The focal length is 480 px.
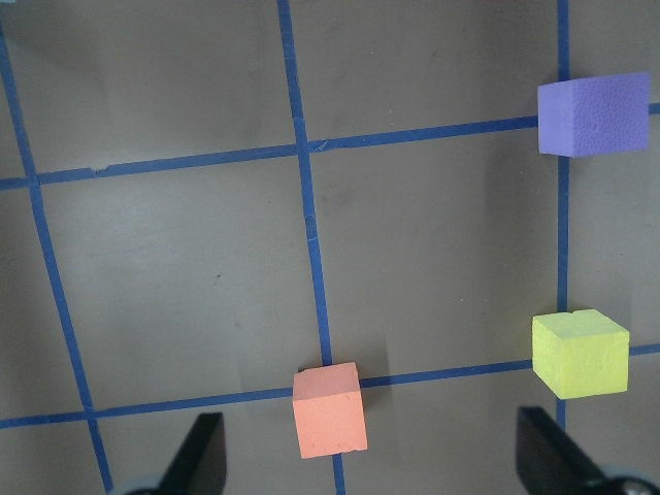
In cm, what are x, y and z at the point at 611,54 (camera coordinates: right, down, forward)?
(24.2, -16.8, 41.7)

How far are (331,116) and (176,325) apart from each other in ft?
0.815

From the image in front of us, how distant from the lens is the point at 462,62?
41.5cm

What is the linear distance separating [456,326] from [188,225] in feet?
0.907

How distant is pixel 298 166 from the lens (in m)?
0.432

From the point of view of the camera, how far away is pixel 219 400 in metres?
0.484

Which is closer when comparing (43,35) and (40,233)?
(43,35)

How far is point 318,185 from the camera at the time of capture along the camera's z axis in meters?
0.436

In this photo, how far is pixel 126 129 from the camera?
16.53 inches

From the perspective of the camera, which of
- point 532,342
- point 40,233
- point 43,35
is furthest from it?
point 532,342

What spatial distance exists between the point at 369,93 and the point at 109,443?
0.436 meters

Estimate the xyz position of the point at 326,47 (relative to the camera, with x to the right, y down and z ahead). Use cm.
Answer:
(-0.8, -16.9, 40.9)

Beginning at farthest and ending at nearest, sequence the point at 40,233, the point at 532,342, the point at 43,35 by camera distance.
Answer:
1. the point at 532,342
2. the point at 40,233
3. the point at 43,35

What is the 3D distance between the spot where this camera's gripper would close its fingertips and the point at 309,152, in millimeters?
307

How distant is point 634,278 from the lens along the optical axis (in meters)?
0.467

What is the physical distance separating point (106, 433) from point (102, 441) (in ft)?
0.036

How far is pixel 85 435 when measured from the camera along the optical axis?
48.9 centimetres

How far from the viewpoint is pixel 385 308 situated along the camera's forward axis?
46.7 centimetres

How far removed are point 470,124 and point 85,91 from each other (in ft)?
1.114

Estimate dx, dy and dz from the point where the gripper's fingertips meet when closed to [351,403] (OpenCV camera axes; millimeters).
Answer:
(2, 81, 263)

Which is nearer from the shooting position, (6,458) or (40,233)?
(40,233)

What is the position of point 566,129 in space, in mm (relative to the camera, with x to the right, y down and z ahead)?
(184, -92, 379)

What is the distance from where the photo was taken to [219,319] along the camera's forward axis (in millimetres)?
464

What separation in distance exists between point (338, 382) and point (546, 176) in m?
0.270

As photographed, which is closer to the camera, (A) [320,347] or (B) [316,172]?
(B) [316,172]

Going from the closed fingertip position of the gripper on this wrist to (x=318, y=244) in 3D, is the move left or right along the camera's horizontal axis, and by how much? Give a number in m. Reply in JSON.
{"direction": "left", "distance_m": 0.028}

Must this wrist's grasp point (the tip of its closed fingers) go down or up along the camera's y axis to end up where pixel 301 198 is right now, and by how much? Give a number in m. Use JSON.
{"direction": "up", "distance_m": 0.102}
